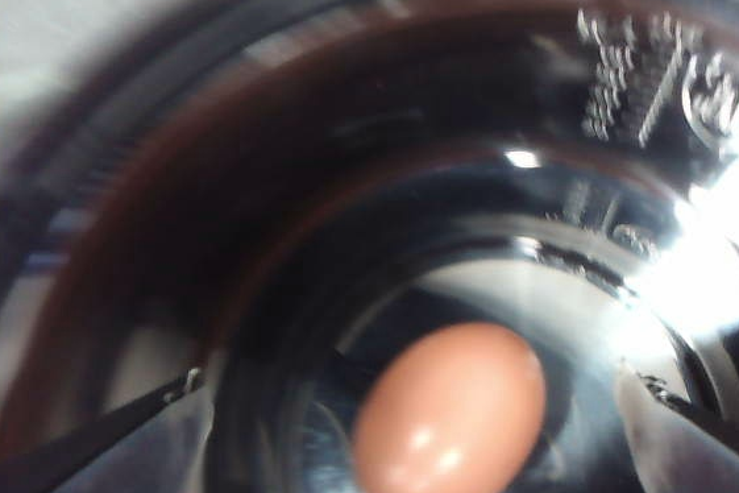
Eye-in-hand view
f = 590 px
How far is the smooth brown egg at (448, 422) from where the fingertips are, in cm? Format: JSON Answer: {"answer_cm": 1.4}
